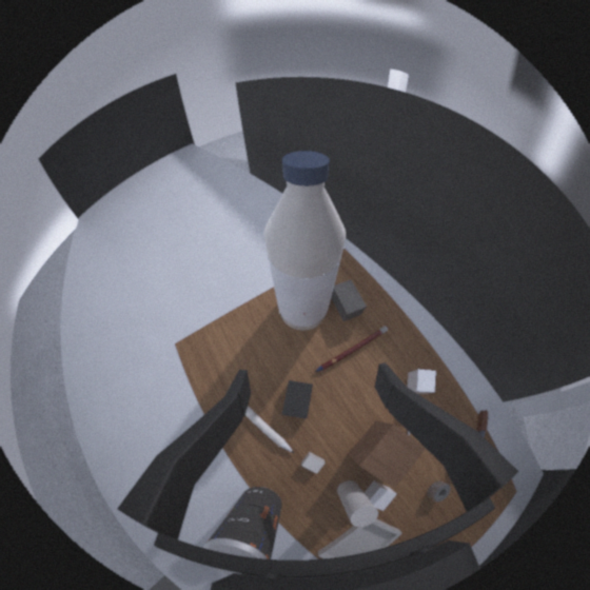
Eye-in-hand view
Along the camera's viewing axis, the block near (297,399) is 222 millimetres out.
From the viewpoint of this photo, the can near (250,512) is 112 millimetres away.
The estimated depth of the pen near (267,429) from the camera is 211 millimetres.
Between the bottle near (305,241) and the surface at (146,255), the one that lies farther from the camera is the surface at (146,255).
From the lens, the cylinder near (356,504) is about 119 millimetres away.
